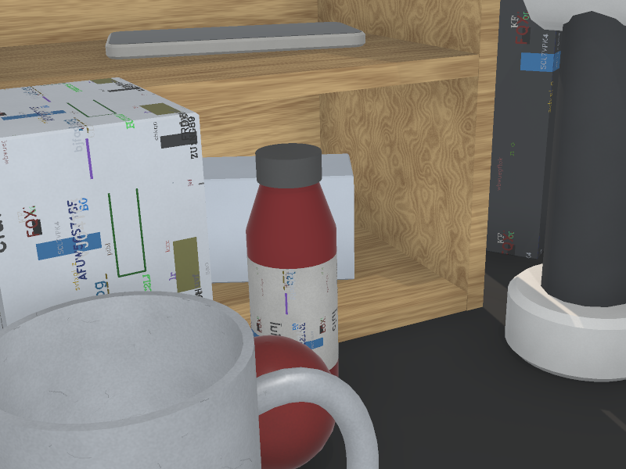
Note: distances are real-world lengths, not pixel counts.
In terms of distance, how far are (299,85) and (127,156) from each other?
155 millimetres

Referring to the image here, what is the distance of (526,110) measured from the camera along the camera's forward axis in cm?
51.4

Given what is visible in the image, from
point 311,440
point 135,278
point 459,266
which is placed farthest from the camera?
point 459,266

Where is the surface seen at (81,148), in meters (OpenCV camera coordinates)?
(-0.069, -0.026, 0.235)

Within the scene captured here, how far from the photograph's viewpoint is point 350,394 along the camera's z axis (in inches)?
9.11

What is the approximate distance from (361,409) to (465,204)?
0.244 metres

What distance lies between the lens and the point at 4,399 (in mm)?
224

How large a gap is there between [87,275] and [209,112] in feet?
1.117

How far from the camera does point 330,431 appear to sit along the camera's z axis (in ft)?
1.063

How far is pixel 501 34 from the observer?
507mm

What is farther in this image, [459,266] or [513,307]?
[459,266]

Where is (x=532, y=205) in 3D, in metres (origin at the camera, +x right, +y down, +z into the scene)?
(0.148, -0.020, 0.533)

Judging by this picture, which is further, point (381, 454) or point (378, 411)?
point (378, 411)

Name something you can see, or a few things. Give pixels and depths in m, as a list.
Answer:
- phone [232, 40]: 0.443 m

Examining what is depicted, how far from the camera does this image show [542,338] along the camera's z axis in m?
0.396

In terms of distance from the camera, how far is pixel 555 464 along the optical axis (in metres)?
0.334

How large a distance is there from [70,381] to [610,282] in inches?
10.45

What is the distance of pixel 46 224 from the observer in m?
0.237
